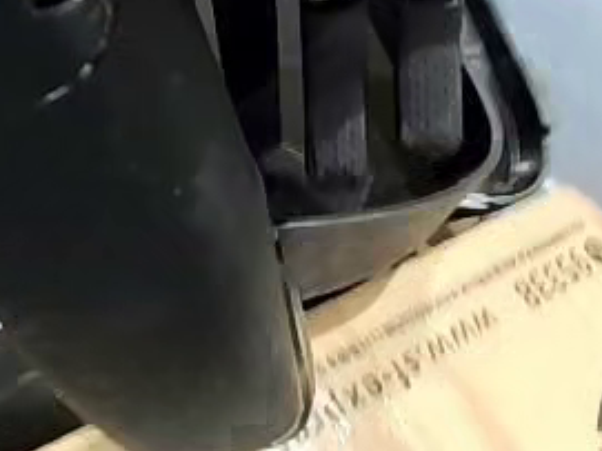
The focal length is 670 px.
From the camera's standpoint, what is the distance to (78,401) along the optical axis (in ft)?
0.281

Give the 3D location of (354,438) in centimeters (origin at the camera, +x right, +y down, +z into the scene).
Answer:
(1.2, 4.7, 16.2)

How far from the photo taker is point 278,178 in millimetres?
120

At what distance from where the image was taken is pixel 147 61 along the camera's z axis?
0.059 meters

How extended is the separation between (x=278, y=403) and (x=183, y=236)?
38 mm

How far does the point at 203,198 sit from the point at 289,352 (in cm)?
3.6

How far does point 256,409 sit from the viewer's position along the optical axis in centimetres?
9.6

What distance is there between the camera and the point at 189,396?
87 millimetres

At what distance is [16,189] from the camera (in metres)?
0.060

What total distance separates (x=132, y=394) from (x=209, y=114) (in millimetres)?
37

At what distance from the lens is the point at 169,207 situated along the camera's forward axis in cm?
6.8

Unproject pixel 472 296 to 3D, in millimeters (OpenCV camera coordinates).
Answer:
(45, 18, 186)

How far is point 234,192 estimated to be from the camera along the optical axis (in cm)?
7.5

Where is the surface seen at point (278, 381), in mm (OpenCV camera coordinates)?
(-3, 21, 96)

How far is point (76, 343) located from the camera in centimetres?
7.6

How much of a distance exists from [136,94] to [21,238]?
0.061 feet

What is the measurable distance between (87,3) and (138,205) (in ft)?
0.068
